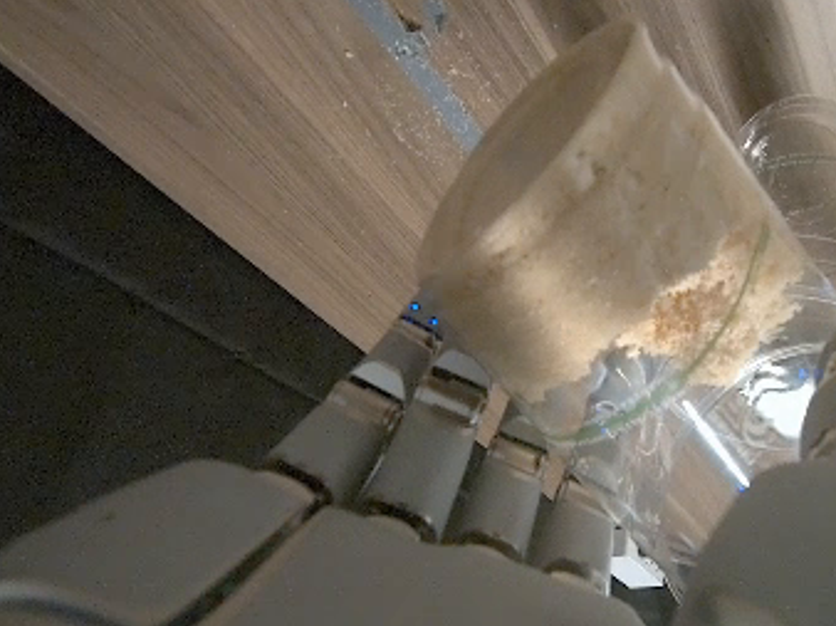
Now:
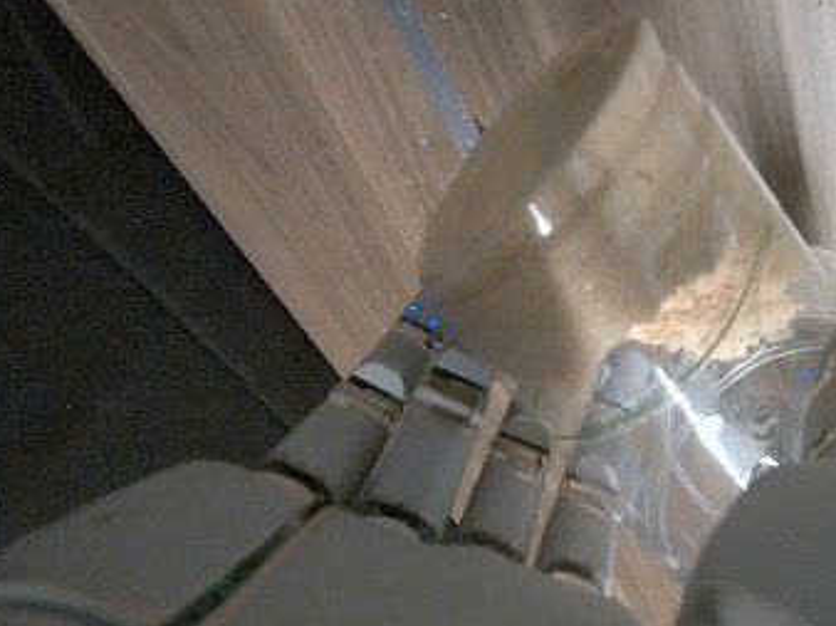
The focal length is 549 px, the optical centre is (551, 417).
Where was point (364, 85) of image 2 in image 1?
[269, 1]
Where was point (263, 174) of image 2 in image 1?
[192, 129]
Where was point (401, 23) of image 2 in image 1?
out of view
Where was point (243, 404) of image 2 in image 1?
[241, 376]
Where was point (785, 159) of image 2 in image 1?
out of view
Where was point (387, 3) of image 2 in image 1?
out of view
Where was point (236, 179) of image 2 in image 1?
[166, 141]
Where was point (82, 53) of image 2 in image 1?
out of view
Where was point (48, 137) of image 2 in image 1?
out of view
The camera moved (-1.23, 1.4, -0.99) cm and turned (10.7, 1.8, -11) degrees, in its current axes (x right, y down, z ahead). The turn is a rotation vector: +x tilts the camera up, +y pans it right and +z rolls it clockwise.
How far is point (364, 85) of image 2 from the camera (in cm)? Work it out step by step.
Same point in image 1: (269, 1)
Lens distortion: small, but non-square pixels can throw off triangulation
Estimated depth: about 37.7 cm
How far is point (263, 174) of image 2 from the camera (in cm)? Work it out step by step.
Same point in image 1: (192, 129)
Lens distortion: small, but non-square pixels can throw off triangulation
Estimated depth: about 44.7 cm
